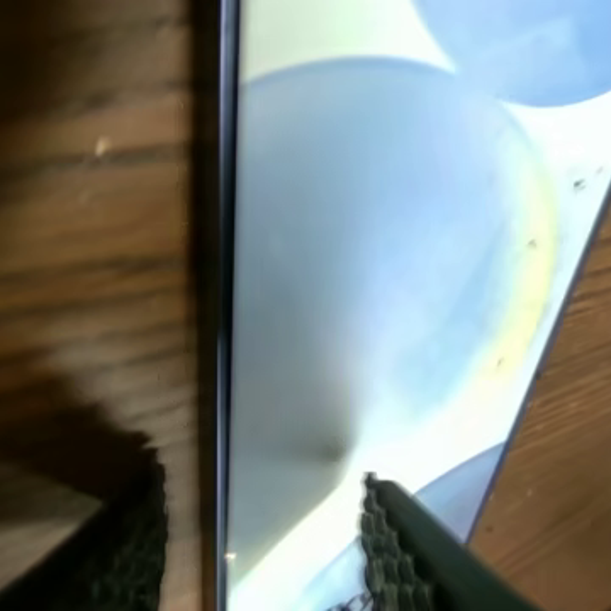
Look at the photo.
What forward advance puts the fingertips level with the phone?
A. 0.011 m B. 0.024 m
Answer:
A
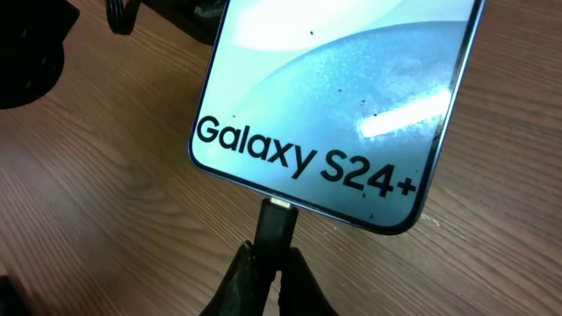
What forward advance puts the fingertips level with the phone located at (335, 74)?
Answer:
0.013 m.
